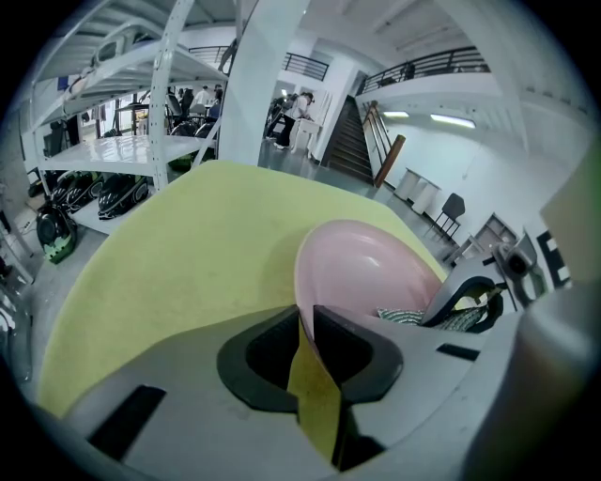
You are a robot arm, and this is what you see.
> What's the camera's distance to the plate at 365,272?
~18 cm
> I'd like the distance from the camera to pixel 378,135.
~296 cm
> If I'm looking through this camera, how far away is pixel 412,134?
~285 cm
> what's the real distance the plate at 365,272 to pixel 423,147
~452 cm
> Estimate, in the real 3D scene, the distance from pixel 195,142 to pixel 412,134.
~487 cm
> Checking: how far is pixel 226,200 from my camera right now?
~22 cm
> What's the depth to pixel 225,129?
~63 cm
> how far is it pixel 333,140 to pixel 226,200
~291 cm
